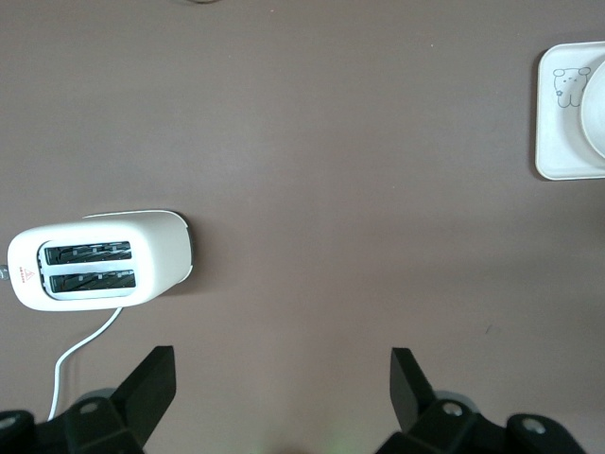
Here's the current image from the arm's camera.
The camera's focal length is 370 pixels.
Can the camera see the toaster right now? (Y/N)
Y
